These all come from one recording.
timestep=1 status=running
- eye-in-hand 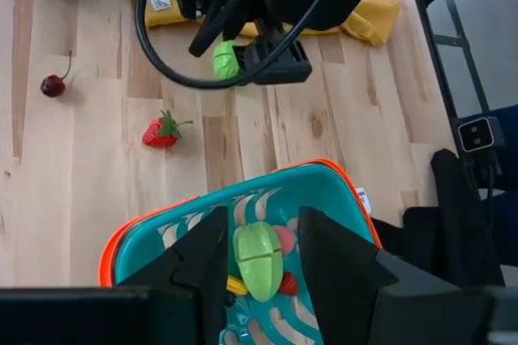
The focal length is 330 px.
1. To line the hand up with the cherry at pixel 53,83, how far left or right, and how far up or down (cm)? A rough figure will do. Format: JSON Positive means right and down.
{"right_cm": -19, "down_cm": -2}
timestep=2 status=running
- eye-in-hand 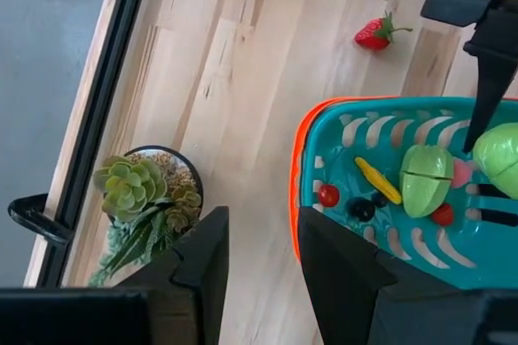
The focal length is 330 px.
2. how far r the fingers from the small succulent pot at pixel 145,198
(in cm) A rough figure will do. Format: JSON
{"answer_cm": 22}
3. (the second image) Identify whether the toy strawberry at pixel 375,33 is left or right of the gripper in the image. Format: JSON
{"answer": "right"}
